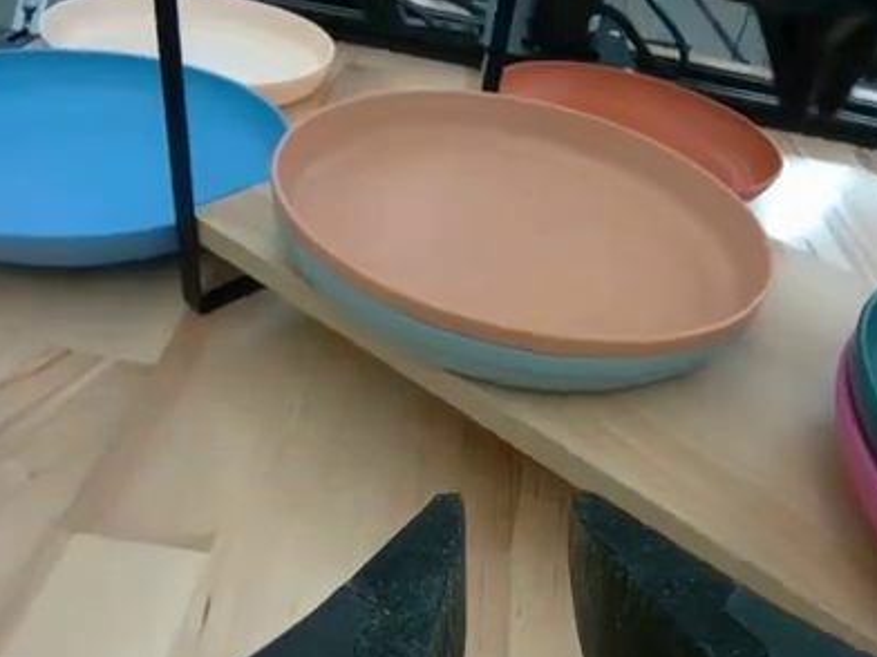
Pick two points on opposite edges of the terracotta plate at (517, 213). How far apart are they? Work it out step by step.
Actual size ≈ 17.8 cm
Opposite edges: (274, 170), (771, 276)
Size in the image = sqrt((771 - 274)^2 + (276 - 170)^2) = 508 px
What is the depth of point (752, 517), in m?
0.199
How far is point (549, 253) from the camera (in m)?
0.283
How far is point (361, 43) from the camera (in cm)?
55.9
